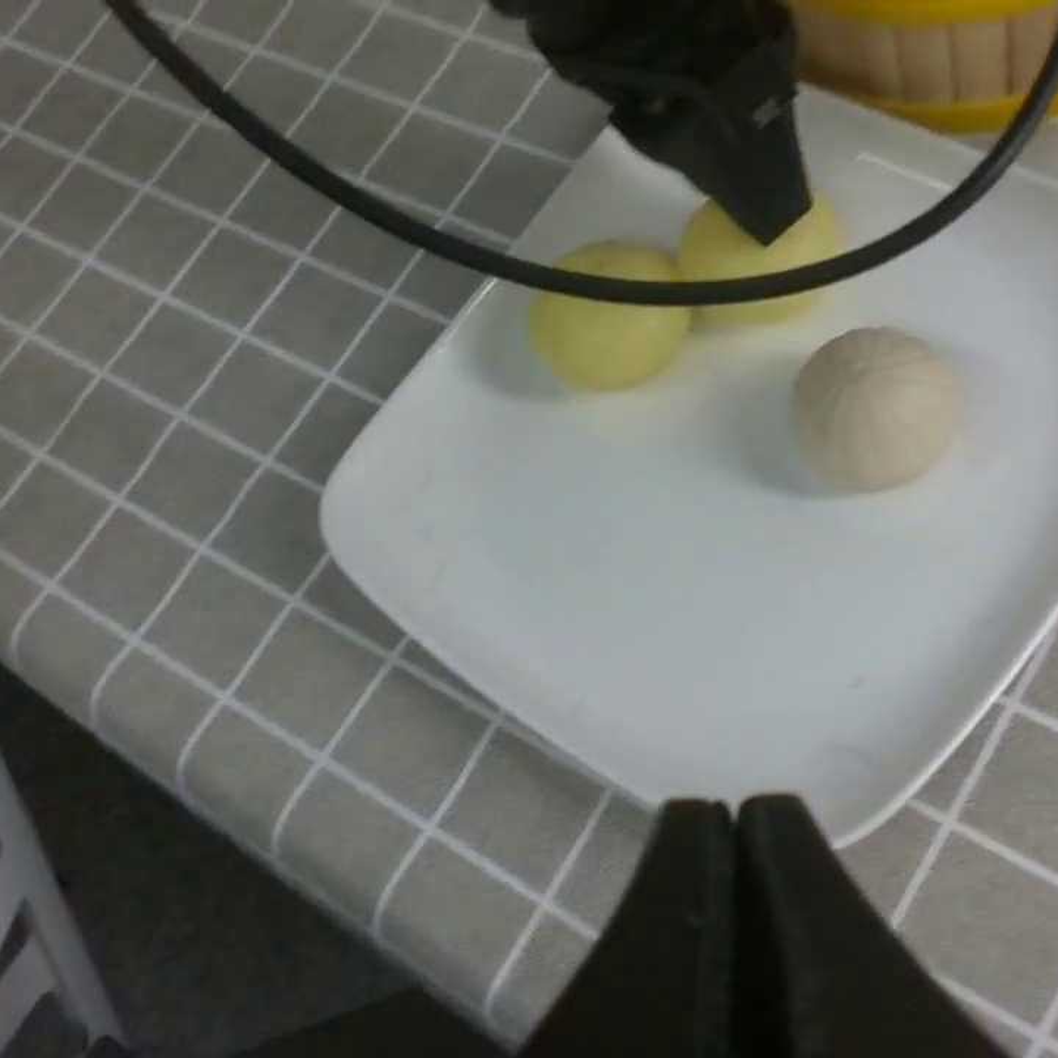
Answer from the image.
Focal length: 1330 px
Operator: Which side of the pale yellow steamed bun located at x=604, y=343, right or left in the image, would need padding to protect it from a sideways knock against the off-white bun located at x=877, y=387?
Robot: right
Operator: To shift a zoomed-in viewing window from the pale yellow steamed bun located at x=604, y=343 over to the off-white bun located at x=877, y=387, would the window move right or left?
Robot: right
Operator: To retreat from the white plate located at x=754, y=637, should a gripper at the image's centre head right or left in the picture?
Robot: left
